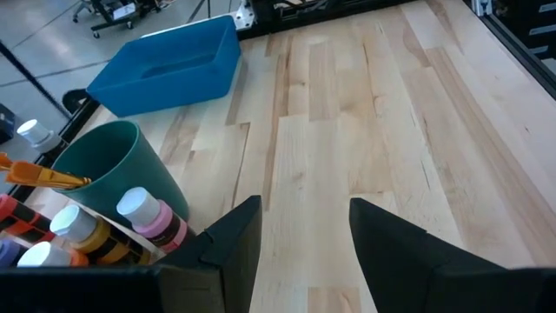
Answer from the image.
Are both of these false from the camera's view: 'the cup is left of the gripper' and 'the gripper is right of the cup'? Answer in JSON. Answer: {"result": "no"}
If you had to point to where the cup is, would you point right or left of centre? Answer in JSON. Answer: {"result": "left"}
